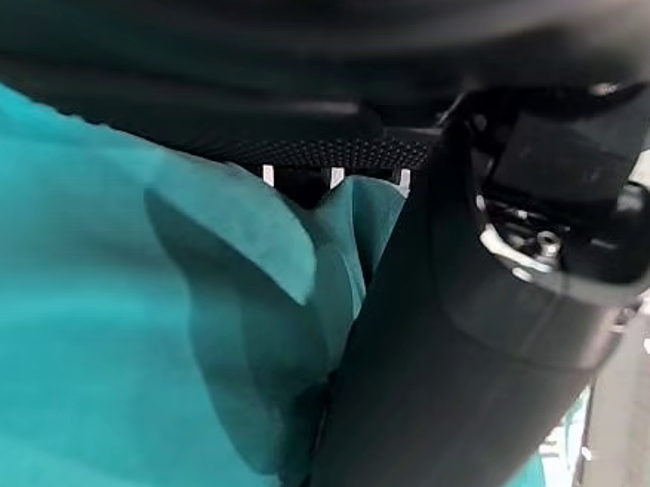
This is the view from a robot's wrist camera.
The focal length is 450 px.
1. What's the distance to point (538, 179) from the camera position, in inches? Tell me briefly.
2.7 inches from the camera.
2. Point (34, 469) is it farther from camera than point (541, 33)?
yes
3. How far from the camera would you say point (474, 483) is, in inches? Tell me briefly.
3.9 inches.
